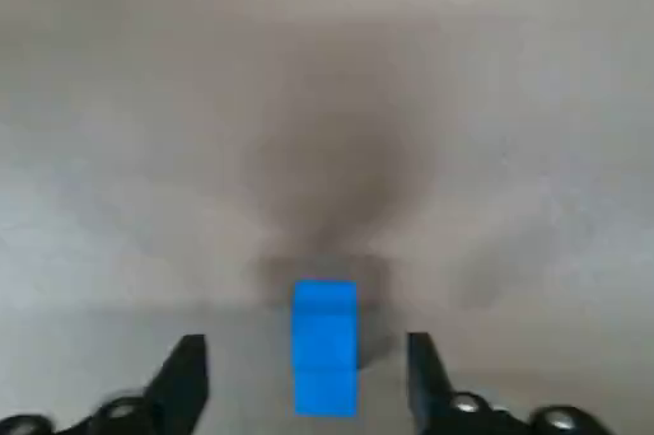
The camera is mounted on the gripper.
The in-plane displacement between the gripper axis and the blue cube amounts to 0.2 inches to the right and 0.4 inches up.
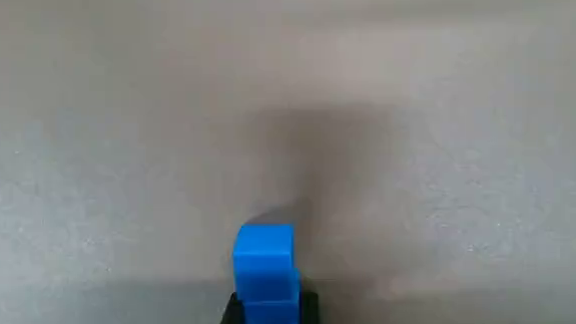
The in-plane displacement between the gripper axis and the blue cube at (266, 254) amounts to 0.0 inches to the left and 1.3 inches up.
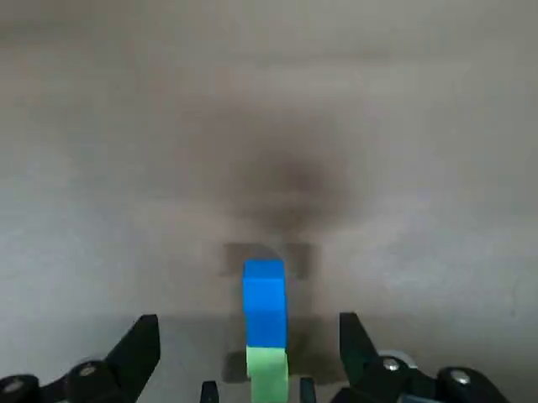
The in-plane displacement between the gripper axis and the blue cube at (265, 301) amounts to 0.3 inches to the right and 0.6 inches up.
